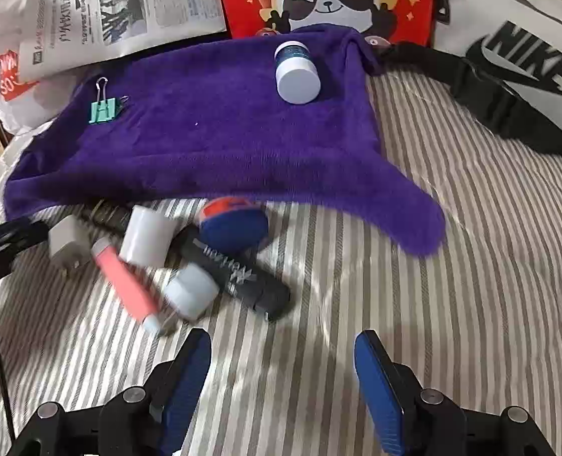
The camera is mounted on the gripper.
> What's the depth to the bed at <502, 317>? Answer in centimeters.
13.1 cm
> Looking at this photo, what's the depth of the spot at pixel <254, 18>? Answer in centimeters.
28.7 cm
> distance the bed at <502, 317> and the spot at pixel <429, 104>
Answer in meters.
0.203 m
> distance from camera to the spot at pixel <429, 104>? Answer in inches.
9.8 in
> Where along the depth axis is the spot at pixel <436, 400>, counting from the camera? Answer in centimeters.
6.5 cm
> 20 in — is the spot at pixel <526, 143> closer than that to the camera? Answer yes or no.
yes
